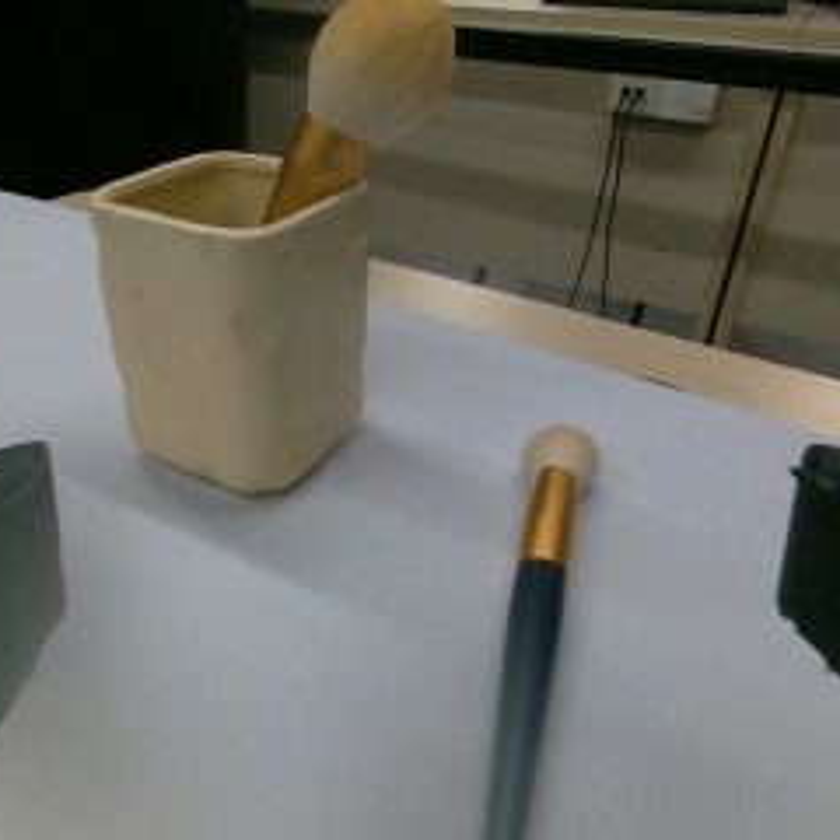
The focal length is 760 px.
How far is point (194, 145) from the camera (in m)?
1.37
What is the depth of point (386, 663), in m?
0.23
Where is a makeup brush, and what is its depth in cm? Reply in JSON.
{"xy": [386, 40], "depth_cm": 24.0}
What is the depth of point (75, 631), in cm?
24.1
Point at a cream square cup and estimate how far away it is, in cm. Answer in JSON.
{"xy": [236, 292], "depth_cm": 24.1}
